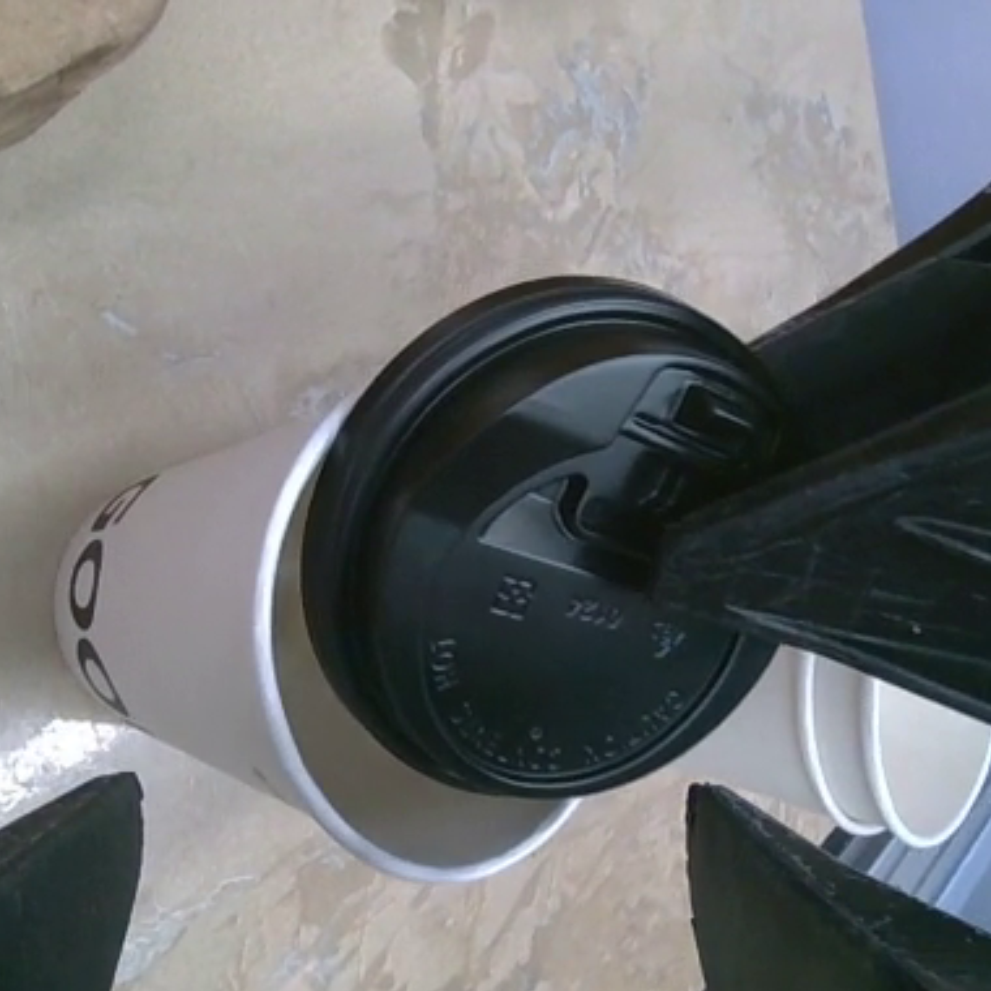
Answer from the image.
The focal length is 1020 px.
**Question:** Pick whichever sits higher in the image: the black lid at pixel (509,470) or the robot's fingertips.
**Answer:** The black lid at pixel (509,470).

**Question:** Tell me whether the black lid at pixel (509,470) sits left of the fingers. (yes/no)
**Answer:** No.

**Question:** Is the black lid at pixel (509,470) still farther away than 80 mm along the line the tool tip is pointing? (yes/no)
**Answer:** No.

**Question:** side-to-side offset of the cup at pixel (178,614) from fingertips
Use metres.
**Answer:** Left by 0.04 m.

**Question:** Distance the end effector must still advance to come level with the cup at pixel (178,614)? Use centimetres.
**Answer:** 3 cm.

